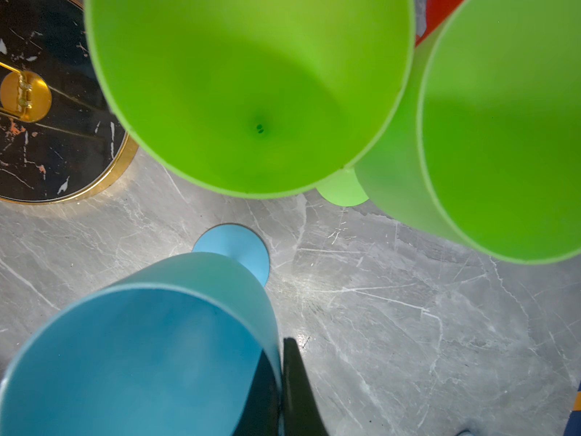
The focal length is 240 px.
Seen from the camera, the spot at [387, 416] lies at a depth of 277 millimeters.
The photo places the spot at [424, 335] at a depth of 271 millimeters.
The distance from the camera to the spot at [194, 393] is 122 millimeters.
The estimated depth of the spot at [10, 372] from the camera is 61 millimeters.
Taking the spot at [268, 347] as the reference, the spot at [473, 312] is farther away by 202 millimeters.
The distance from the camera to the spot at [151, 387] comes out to 113 millimeters.
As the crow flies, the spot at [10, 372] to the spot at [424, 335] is 311 millimeters.
